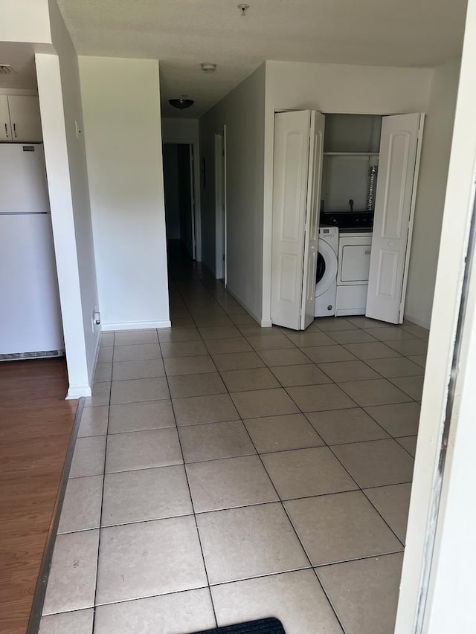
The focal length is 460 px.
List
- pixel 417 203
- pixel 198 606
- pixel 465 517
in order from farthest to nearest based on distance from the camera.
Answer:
1. pixel 417 203
2. pixel 198 606
3. pixel 465 517

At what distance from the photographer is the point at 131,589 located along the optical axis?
5.24ft

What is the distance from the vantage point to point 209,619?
1.49m

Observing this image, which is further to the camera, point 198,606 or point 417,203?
point 417,203

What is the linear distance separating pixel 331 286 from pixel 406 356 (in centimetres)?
126

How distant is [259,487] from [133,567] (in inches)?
26.6

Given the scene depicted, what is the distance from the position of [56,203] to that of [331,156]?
3424 millimetres

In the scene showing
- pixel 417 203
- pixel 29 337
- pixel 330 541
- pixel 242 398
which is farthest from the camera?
pixel 417 203

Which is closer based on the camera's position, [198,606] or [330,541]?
[198,606]

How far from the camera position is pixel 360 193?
17.7 feet

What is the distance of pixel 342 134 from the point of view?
5.20 metres

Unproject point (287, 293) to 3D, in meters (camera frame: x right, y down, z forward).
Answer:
(0.48, -0.22, 4.41)

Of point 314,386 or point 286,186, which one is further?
point 286,186

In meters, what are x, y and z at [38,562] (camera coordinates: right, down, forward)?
(-0.75, 0.92, 1.72)

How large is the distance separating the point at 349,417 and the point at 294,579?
1.28 metres

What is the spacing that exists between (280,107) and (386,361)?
2.37m

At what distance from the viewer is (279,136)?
408 cm

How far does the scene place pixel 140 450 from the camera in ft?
7.99

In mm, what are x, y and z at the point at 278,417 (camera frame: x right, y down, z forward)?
(246, 610, 2781)

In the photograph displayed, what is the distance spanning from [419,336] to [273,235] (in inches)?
65.5

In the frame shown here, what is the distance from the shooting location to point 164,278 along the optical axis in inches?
175

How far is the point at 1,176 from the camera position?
3.30m

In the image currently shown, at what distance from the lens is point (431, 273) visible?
4.34m
